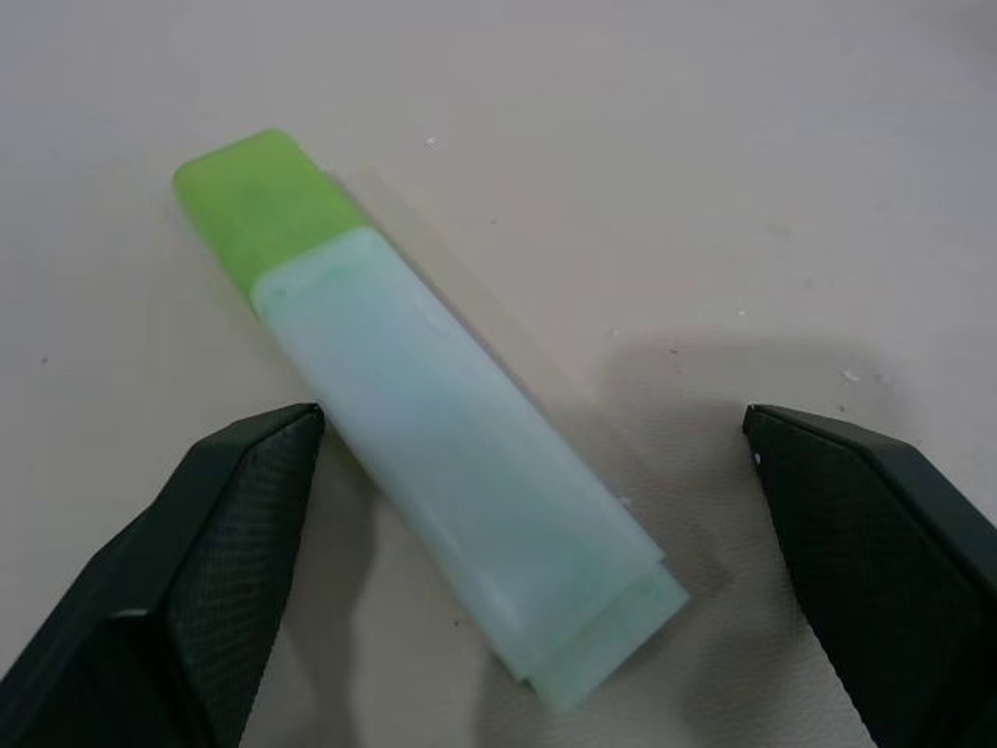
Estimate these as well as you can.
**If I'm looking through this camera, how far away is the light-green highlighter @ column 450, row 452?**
Around 88 mm.

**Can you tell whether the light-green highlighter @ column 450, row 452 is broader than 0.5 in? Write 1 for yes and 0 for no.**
1

